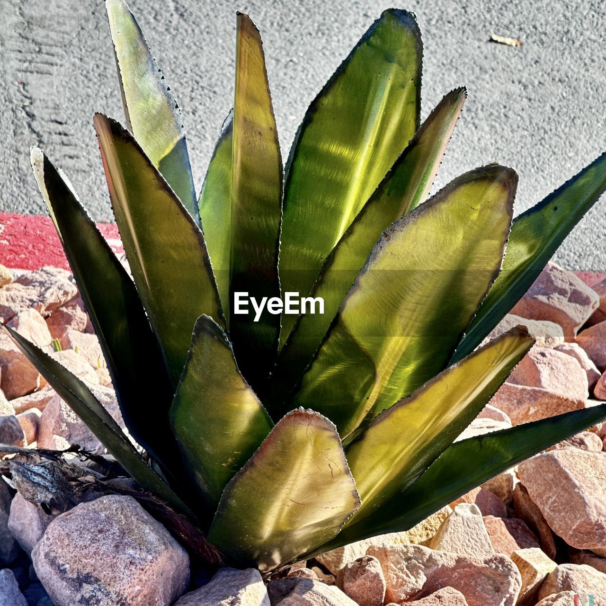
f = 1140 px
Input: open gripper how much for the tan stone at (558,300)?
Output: It measures about 10.6 centimetres.
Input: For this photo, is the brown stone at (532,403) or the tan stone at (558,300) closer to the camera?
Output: the brown stone
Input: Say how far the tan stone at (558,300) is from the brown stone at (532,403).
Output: Estimated: 37.3 centimetres.
